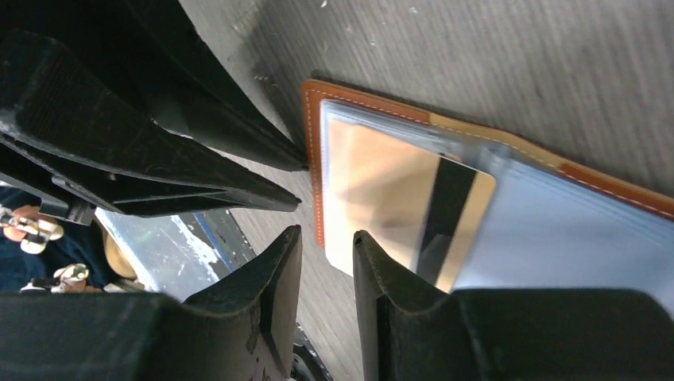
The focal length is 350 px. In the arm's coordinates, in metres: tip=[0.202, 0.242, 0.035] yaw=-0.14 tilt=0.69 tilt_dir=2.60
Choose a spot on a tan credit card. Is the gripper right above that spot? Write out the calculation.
Tan credit card: pixel (403, 194)
Where the gripper would land: (346, 218)
Offset right in the picture ≈ 0.026 m
Offset up in the picture ≈ 0.025 m
Picture right, in the arm's axes = (cos(yaw), sin(yaw)) = (cos(-0.14), sin(-0.14)) = (0.990, -0.140)
Picture up, in the arm's axes = (-sin(yaw), cos(yaw)) = (0.140, 0.990)
Move = offset right × picture right + offset up × picture up = 0.026 × (0.990, -0.140) + 0.025 × (0.140, 0.990) = (0.029, 0.021) m
New position = tip + move = (0.202, 0.242) + (0.029, 0.021) = (0.231, 0.263) m
Length of the move = √(0.029² + 0.021²) = 0.036 m
Lined up (within 0.02 m)? 0.036 ≥ 0.02, so no
